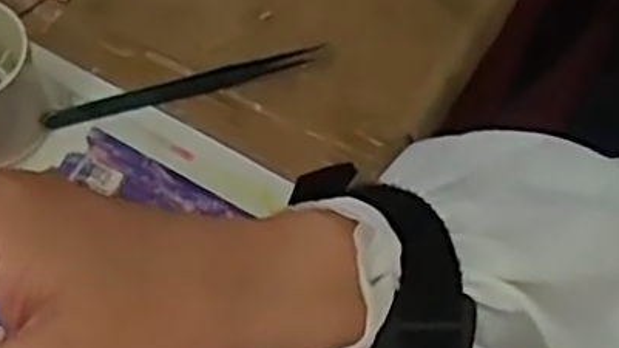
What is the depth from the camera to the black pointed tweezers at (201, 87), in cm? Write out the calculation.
Opposite edges: (43, 123), (317, 53)
Actual size across the line of sight ≈ 12.4 cm
Size in pixels = √((317 - 43)² + (123 - 53)²) = 283 px
Focal length ≈ 920 px
Depth = focal length × actual size / size in pixels = 920 × 12.4 / 283 = 40.3 cm
